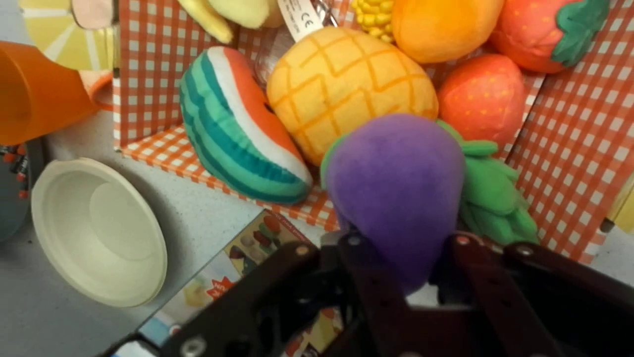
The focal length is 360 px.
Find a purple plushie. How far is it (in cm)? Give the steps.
Pixel: (396, 173)
Edges: (360, 231), (455, 138)
Size in the image = √((455 - 360)² + (231 - 138)²) = 133 px
True size ≈ 5.2 cm
Depth = focal length × true size / size in the image = 360 × 5.2 / 133 = 14.1 cm
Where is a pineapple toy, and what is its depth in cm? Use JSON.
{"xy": [346, 84], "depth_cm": 19.1}
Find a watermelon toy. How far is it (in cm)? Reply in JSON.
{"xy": [243, 129], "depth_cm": 19.3}
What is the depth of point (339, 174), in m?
0.142
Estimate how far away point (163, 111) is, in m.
0.246
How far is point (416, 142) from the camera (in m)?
0.134
